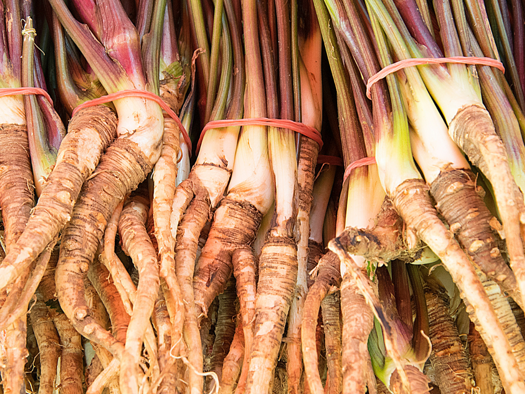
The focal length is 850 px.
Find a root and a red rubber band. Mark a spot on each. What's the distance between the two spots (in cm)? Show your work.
Root: pixel (483, 316), depth ≈ 36.4 cm
Red rubber band: pixel (431, 61), depth ≈ 40.4 cm
Difference across the image ≈ 11.8 cm
Depth difference = 40.4 - 36.4 = 4.0 cm
Distance = √(difference across the image² + depth difference²) = √(11.8² + 4.0²) = 12.5 cm
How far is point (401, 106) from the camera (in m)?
0.412
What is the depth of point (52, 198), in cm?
39.8
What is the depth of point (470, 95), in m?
0.401
